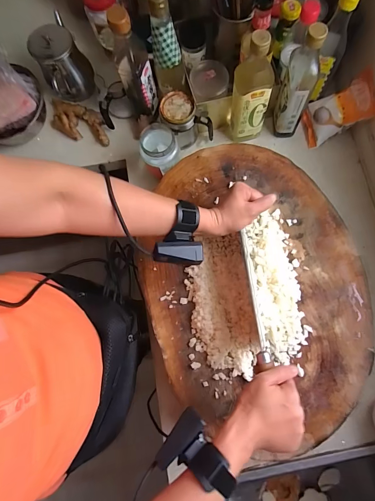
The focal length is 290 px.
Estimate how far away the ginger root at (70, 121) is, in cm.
66.5
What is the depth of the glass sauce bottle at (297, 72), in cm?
57.0
